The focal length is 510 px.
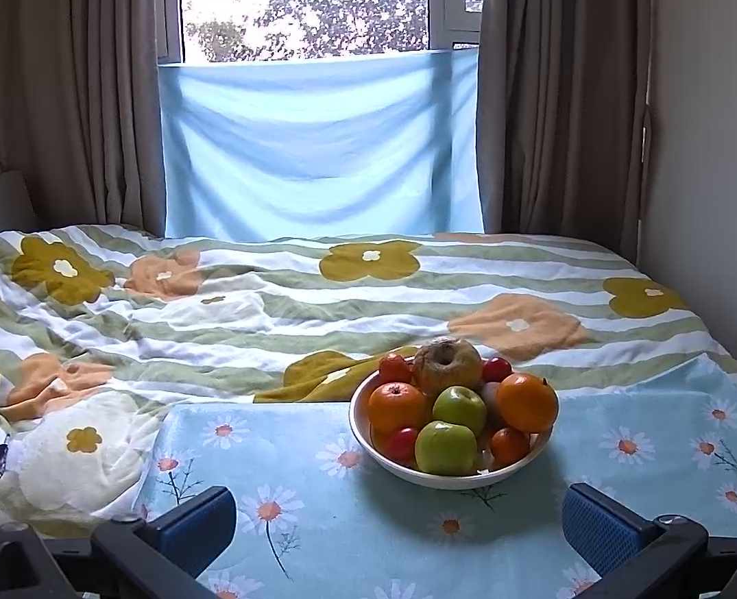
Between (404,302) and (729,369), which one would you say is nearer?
(729,369)

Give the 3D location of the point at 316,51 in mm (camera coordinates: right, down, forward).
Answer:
(-183, -848, 1585)

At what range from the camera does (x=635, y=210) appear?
150.3 cm

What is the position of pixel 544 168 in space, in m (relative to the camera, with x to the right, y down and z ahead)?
(0.555, -0.437, 1.549)

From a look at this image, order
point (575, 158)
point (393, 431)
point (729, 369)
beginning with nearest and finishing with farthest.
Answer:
point (393, 431), point (729, 369), point (575, 158)

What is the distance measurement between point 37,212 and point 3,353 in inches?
33.75

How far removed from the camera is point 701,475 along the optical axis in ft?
1.33

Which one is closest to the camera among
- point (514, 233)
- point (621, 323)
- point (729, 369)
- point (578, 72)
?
point (729, 369)

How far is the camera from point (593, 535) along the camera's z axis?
0.348 feet

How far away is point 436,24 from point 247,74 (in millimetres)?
644

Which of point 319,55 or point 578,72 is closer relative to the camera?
point 578,72

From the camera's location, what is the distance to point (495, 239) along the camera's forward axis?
4.871 ft

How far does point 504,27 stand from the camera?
1366mm

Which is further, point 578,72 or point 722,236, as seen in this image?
point 578,72

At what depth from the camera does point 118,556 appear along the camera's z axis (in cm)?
7.6

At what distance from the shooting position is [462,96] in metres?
1.62

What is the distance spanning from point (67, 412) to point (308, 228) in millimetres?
1132

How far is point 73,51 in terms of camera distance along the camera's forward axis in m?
1.32

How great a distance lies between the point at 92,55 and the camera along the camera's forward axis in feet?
4.39

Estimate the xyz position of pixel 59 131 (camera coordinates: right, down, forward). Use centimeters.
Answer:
(-103.5, -60.1, 143.5)

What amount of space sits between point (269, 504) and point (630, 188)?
1.52 meters

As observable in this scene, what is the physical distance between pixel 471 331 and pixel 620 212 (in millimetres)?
911

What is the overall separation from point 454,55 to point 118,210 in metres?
1.24
